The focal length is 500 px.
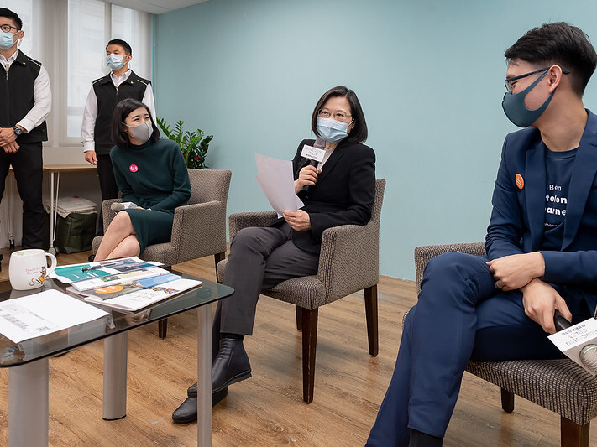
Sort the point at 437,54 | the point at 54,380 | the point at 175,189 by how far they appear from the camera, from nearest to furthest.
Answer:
the point at 54,380 < the point at 175,189 < the point at 437,54

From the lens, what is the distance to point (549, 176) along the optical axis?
1.43 metres

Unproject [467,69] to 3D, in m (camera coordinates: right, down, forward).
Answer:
(1.09, -1.00, 3.22)

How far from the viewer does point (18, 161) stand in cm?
359

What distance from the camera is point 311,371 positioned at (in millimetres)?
1880

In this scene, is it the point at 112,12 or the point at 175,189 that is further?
the point at 112,12

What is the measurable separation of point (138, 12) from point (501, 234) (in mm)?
4812

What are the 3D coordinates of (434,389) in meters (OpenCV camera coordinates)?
(0.32, 0.39, 1.18)

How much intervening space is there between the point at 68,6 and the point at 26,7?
366mm

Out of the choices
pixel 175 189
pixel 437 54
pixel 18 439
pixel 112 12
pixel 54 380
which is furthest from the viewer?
pixel 112 12

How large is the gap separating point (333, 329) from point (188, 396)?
3.33 ft

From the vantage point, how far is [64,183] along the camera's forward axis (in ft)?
15.7

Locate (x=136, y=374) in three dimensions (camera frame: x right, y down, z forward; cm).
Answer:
(-67, 63, 210)

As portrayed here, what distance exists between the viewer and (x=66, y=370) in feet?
6.99

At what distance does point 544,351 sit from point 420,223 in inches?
91.9

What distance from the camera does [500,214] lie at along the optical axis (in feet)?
5.16

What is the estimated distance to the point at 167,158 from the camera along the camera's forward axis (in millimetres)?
2781

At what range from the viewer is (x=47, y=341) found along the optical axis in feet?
3.50

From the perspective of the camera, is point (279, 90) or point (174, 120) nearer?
point (279, 90)

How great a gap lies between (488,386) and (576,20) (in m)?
2.13

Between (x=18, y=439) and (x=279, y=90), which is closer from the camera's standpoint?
(x=18, y=439)

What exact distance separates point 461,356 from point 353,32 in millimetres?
3095

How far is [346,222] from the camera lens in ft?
6.97
